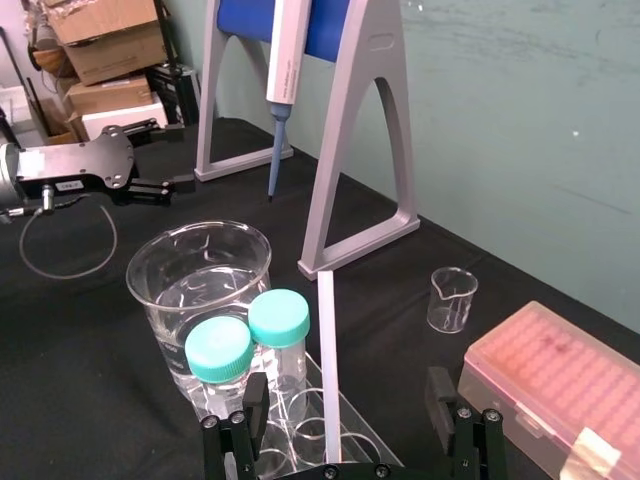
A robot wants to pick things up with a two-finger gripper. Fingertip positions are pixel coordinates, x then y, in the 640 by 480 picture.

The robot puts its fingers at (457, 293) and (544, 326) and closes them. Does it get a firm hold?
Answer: No

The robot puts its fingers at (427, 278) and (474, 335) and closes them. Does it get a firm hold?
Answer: Yes

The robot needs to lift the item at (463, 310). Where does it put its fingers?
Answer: [[415, 296], [482, 314]]

